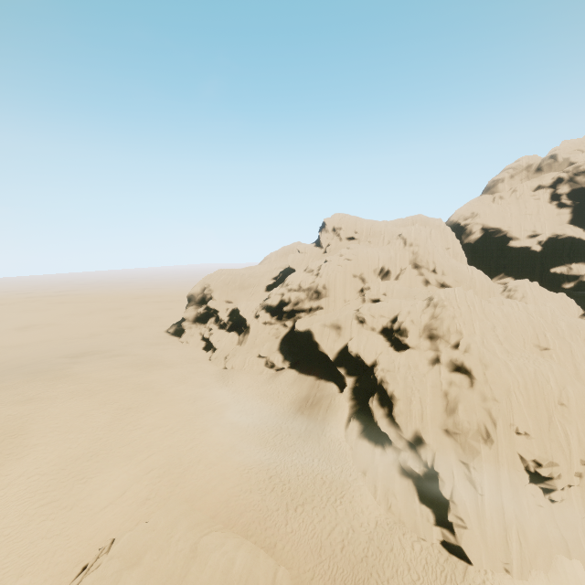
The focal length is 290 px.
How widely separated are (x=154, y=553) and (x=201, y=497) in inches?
330

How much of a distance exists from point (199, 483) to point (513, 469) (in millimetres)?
21547

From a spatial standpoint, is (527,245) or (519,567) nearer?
(519,567)

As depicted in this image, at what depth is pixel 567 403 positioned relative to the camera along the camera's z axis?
2075 centimetres

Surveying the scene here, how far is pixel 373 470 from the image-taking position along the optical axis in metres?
22.7

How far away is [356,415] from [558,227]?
59.0 meters

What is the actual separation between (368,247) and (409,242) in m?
6.97

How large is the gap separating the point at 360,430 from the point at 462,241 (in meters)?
53.1

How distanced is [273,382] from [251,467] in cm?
1609

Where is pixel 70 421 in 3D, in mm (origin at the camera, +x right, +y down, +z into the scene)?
(-18519, 10806, 24438)

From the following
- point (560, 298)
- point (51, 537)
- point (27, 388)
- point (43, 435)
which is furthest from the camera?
point (560, 298)

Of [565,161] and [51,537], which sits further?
[565,161]

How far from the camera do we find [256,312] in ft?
180

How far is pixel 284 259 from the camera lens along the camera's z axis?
75.5 metres

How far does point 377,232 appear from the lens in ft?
189

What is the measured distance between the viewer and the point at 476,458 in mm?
19391

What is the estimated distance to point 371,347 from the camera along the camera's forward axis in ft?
109

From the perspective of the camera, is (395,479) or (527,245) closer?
(395,479)

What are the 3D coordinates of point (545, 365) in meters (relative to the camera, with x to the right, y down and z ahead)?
(20.01, 5.75, 23.16)

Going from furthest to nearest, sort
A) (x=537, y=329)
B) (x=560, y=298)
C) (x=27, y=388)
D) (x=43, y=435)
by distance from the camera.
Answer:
(x=560, y=298), (x=537, y=329), (x=27, y=388), (x=43, y=435)

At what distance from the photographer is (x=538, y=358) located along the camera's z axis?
24.6 m

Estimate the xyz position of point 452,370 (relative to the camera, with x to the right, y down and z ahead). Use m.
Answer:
(13.91, 6.78, 25.36)

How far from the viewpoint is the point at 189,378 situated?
39.4 m
